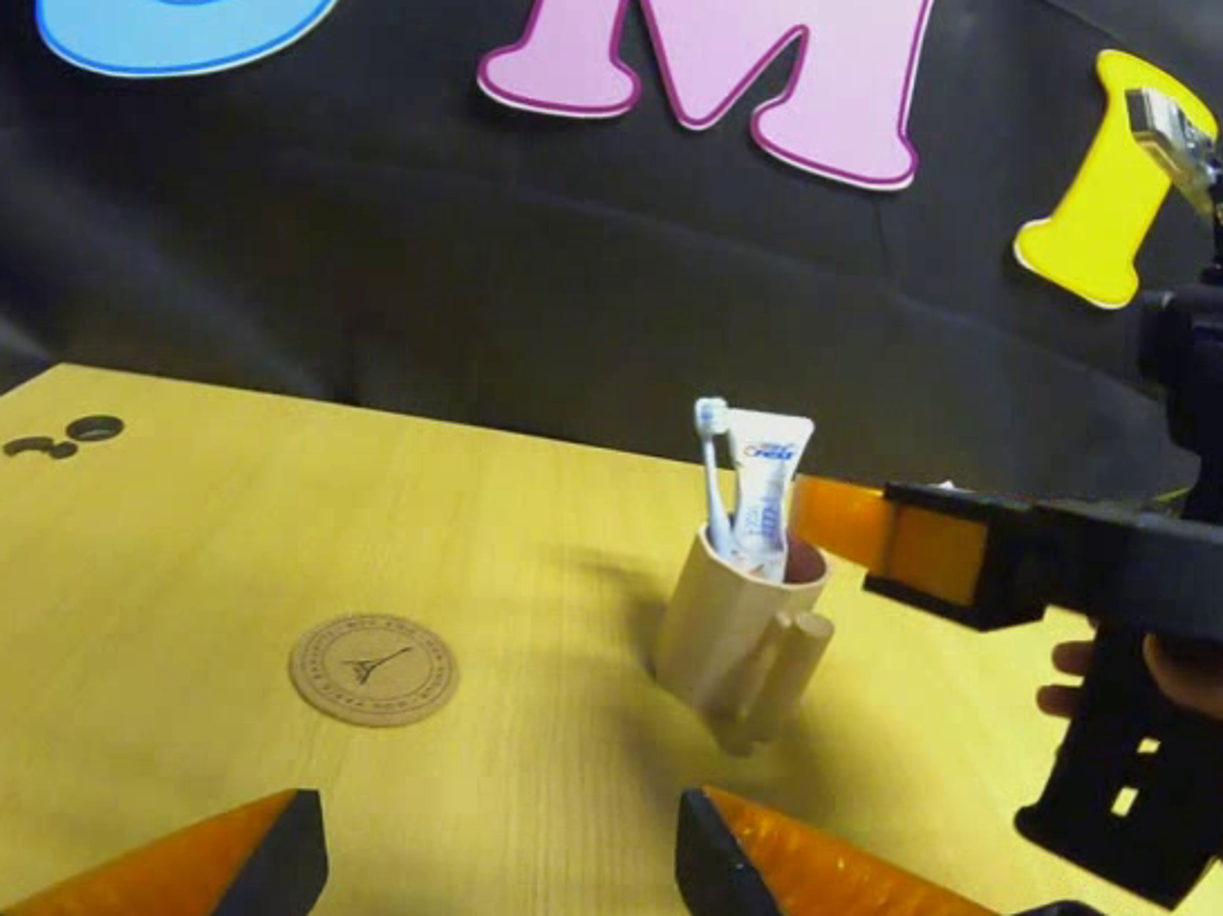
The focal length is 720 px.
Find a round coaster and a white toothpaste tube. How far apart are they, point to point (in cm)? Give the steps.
Round coaster: at (368, 659), depth ≈ 38.4 cm
White toothpaste tube: at (767, 435), depth ≈ 38.2 cm
Difference in the image plane ≈ 26.4 cm
Depth difference = 38.4 - 38.2 = 0.2 cm
Total distance = √(difference in the image plane² + depth difference²) = √(26.4² + 0.2²) = 26.4 cm
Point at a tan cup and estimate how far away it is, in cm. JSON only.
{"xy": [738, 648], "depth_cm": 36.3}
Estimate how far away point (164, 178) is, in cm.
52.5
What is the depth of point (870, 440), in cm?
65.2
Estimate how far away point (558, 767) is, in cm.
33.0
